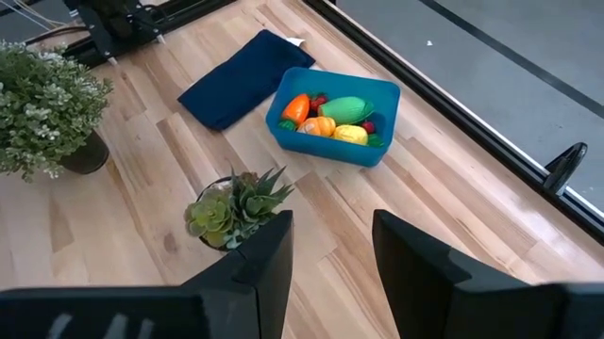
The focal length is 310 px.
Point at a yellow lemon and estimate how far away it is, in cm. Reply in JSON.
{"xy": [351, 135], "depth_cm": 45.5}
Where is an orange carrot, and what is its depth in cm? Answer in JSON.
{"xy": [294, 107], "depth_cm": 50.2}
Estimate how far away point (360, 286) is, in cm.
39.8
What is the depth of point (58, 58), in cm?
37.8
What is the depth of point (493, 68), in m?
1.733
